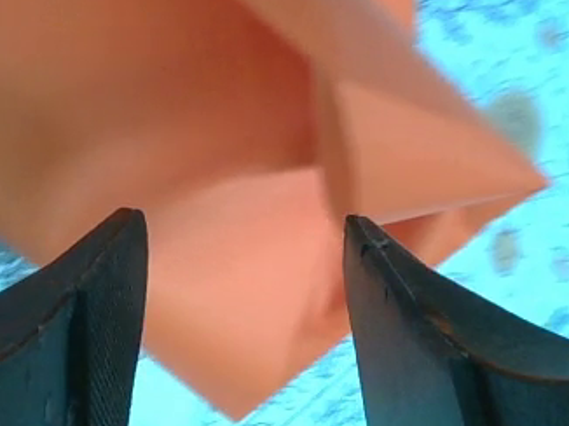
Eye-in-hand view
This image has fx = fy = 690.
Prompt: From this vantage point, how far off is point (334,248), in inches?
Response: 10.0 in

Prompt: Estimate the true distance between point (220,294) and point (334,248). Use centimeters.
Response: 4.7 cm

